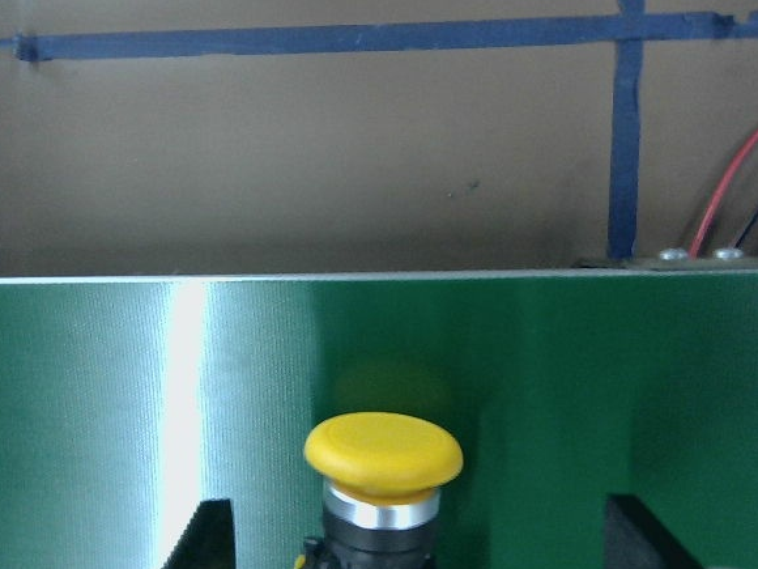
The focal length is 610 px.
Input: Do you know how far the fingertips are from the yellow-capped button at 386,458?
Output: 2.0 cm
